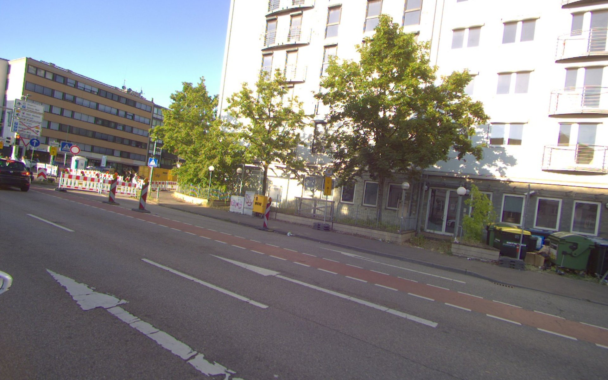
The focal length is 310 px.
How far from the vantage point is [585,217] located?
1560cm

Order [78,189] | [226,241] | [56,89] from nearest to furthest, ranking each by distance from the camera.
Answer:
1. [226,241]
2. [78,189]
3. [56,89]

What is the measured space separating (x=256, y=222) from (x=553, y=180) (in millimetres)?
15616

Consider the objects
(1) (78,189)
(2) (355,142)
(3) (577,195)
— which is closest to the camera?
(2) (355,142)

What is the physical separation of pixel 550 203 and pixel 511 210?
1.75m

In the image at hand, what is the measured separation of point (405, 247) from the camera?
44.7ft

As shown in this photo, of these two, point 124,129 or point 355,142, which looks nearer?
point 355,142

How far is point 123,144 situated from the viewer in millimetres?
69244

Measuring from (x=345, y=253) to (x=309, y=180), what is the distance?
49.3 feet

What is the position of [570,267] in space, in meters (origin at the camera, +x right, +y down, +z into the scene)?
(9.68, 2.43, 11.43)

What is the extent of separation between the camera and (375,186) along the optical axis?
21.0 m

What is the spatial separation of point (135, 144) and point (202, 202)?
198 feet

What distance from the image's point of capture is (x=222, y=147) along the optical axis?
79.2 ft

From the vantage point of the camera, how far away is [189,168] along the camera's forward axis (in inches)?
969

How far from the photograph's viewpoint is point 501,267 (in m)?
11.5

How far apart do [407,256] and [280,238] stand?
485 centimetres

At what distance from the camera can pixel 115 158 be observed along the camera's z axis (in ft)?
224

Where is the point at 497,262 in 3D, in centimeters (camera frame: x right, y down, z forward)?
(731, 237, 1190)

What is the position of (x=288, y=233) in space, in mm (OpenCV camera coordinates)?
(-719, 1467, 13722)

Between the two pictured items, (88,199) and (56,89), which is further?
(56,89)

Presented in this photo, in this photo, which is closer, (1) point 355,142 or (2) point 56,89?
(1) point 355,142

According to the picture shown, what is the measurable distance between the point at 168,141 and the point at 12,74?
179 ft

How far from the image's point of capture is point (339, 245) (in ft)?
40.8
